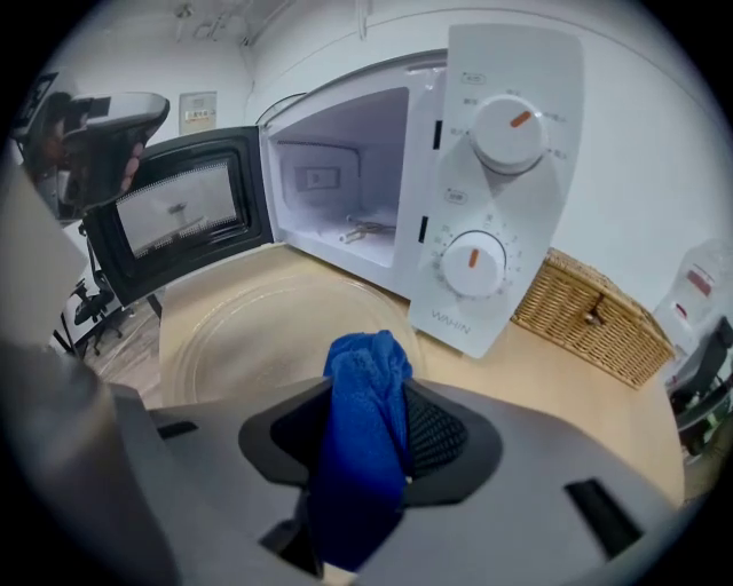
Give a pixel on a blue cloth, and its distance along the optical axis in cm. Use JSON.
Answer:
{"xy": [364, 441], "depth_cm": 7.3}

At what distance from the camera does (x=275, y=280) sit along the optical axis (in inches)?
9.68

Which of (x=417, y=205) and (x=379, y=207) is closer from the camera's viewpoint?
(x=417, y=205)

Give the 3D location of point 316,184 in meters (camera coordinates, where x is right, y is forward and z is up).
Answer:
(-0.127, 0.371, 0.265)

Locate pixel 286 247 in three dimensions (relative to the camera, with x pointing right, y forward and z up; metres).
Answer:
(-0.177, 0.348, 0.100)

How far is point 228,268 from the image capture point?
27.5 cm

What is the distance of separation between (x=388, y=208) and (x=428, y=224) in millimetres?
381

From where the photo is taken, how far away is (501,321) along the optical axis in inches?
4.13

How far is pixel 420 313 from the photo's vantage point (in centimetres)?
15.1

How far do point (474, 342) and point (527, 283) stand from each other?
6.4cm

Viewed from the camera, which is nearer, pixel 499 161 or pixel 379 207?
pixel 499 161

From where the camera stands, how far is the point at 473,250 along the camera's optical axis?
8.5cm

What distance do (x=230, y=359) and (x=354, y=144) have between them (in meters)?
0.490

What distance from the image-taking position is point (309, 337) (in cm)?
16.9

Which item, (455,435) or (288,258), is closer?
(455,435)

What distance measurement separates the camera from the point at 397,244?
0.563 feet

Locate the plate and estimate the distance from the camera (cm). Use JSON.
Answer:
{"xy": [269, 332], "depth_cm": 16.9}

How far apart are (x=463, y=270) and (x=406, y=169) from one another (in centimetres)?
10.2

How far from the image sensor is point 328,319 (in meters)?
0.188
